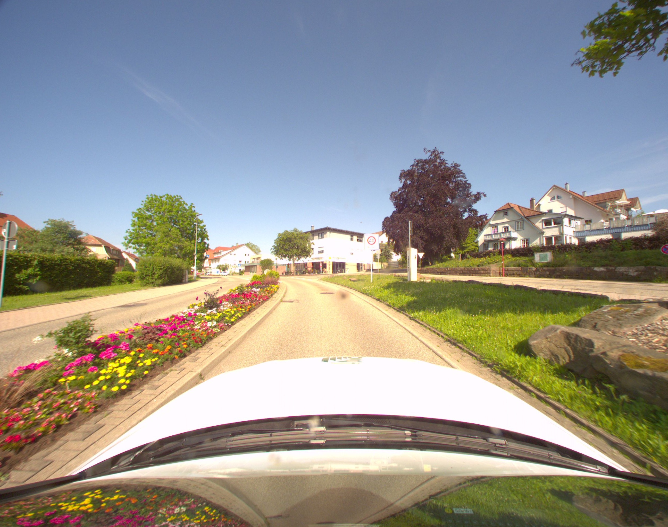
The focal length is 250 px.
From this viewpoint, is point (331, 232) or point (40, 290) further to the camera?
point (331, 232)

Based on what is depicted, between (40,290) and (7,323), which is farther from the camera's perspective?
(40,290)

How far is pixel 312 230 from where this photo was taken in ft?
168

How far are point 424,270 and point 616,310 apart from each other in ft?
94.2

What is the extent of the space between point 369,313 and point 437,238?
2831cm

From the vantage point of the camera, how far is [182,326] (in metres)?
4.53

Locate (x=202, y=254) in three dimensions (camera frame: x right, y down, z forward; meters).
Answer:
(-19.12, -1.10, 35.17)

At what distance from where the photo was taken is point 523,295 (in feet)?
20.2

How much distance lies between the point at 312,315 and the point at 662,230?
130 ft

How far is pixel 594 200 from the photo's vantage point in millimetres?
46207

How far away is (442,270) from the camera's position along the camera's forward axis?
2912 cm

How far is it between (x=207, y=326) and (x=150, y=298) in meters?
10.8

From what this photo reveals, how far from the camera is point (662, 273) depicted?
1474 cm

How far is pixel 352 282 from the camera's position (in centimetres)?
1820

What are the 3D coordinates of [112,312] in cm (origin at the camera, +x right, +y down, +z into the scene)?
(-826, 181, 913)

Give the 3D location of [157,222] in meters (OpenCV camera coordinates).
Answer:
(-20.80, -4.52, 28.68)

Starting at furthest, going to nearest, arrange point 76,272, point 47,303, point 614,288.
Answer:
1. point 76,272
2. point 614,288
3. point 47,303

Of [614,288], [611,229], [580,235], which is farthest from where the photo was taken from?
[580,235]

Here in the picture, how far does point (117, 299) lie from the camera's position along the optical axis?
40.4 ft

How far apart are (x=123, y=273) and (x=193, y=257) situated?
8.41 m

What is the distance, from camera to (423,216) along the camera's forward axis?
116ft

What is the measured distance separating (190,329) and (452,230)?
36510mm
